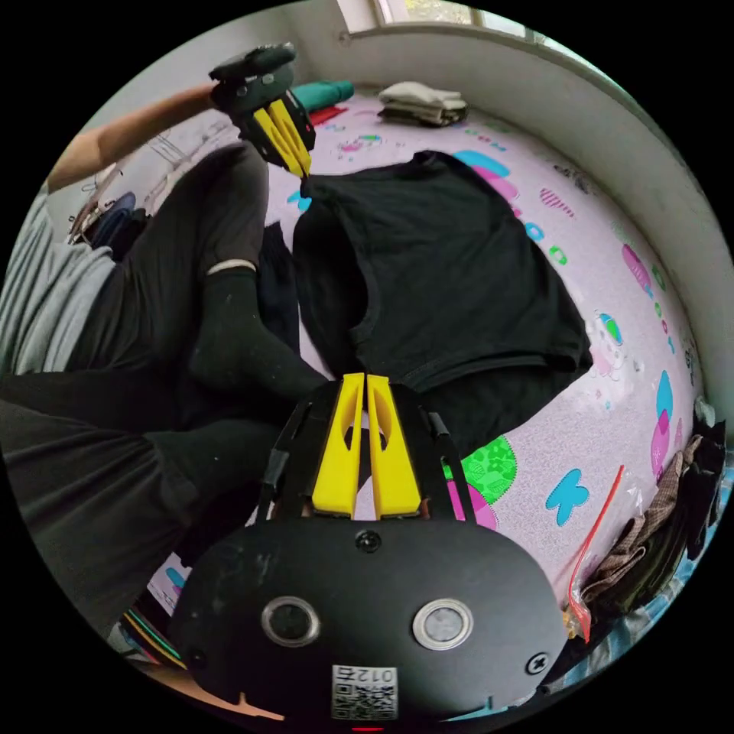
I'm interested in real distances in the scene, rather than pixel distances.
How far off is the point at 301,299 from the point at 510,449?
1.287ft

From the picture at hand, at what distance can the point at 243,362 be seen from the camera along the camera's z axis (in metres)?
0.232

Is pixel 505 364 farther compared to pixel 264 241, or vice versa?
pixel 264 241

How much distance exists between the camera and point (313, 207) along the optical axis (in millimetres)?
356

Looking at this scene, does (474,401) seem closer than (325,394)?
No

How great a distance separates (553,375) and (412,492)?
328 mm

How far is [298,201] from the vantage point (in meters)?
0.375

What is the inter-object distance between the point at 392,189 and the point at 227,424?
504mm

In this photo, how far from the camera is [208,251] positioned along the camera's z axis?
0.255m

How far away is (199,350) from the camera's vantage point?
9.46 inches

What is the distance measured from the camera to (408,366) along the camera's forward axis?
28.8 cm

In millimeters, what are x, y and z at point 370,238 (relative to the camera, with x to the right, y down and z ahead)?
(4, -233, 325)

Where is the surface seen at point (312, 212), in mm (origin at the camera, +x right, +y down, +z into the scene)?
(-114, -329, 355)

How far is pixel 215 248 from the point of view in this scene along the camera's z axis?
10.12 inches

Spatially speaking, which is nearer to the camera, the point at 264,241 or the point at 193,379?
the point at 193,379

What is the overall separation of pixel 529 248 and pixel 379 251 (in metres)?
0.277

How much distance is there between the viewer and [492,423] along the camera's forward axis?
0.843 ft

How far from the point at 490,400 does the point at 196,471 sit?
35.4 centimetres

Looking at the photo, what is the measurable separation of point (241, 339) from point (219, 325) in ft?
0.157

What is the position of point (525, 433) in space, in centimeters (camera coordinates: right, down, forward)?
(23.0, 8.6, 25.7)

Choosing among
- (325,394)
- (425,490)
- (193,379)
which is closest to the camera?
(425,490)

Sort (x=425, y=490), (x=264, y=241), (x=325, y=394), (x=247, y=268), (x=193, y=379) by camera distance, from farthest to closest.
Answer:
(x=264, y=241) → (x=247, y=268) → (x=193, y=379) → (x=325, y=394) → (x=425, y=490)

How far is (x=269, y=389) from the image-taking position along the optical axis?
0.220 metres
